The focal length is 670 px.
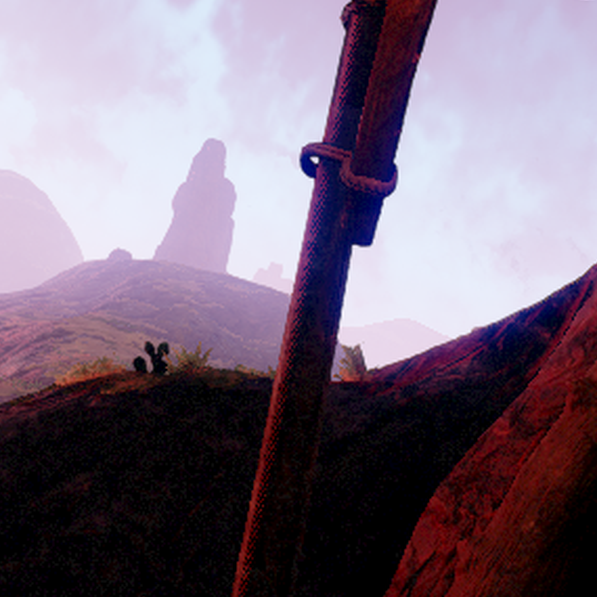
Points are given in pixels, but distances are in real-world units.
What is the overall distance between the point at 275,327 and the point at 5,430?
73.2 meters

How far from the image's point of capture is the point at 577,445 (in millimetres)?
3055

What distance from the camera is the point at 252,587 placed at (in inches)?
124

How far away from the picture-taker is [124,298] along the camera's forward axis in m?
73.3

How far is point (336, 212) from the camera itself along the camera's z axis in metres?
3.35

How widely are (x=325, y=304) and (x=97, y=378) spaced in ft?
14.9

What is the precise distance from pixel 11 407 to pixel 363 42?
494cm

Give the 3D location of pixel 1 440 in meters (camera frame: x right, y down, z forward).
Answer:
(-2.52, 1.16, 5.71)

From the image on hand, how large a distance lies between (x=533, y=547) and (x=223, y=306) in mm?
76375

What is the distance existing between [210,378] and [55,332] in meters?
49.8

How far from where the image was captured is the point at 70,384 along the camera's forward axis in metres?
7.03

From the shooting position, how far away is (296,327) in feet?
10.8

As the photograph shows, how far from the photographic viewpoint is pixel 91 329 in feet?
179

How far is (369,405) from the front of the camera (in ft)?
20.0

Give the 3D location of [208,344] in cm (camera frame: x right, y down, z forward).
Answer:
(-922, 411, 6760)

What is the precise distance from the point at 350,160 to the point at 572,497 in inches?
67.4

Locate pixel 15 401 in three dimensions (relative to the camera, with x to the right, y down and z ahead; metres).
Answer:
(-2.91, 1.01, 6.89)

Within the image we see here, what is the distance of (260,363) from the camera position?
68858mm
